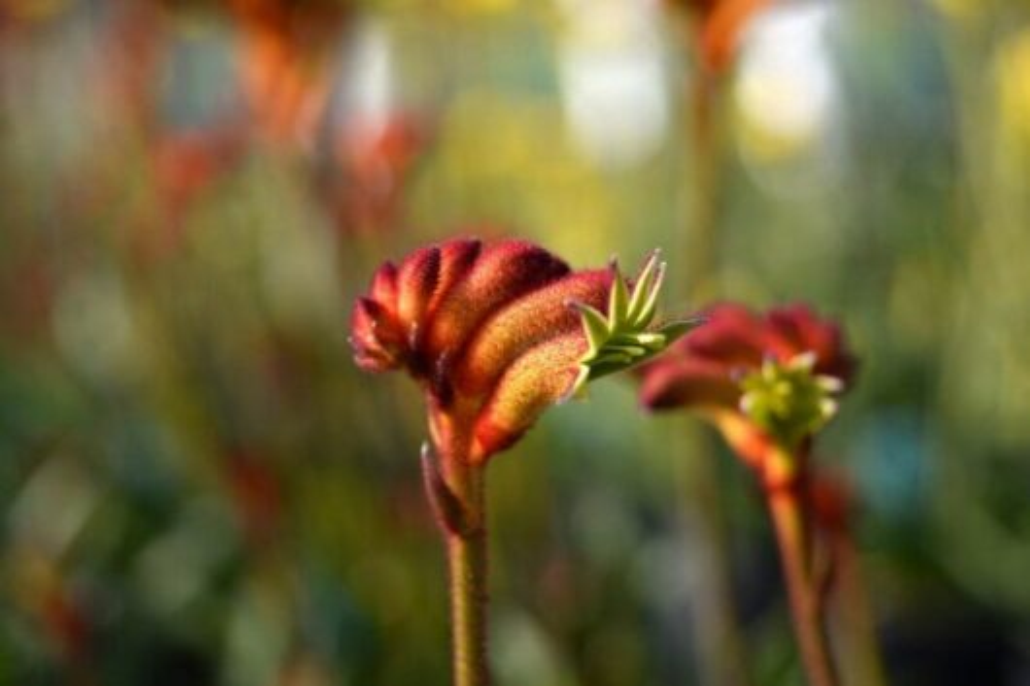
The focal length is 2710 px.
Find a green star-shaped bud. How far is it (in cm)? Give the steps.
Pixel: (626, 325)
Edges: (572, 395), (663, 263)
Size in pixels = √((663 − 572)² + (395 − 263)²) = 160 px
Actual size ≈ 2.6 cm
Depth = focal length × actual size ÷ size in pixels = 2710 × 2.6 ÷ 160 = 44.0 cm
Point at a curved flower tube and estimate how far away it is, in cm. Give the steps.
Pixel: (502, 333)
Edges: (354, 344), (688, 325)
Size in pixels = √((688 − 354)² + (344 − 325)²) = 335 px
Actual size ≈ 5.6 cm
Depth = focal length × actual size ÷ size in pixels = 2710 × 5.6 ÷ 335 = 45.3 cm
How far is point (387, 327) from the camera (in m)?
0.451
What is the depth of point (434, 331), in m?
0.450
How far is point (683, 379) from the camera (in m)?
0.492
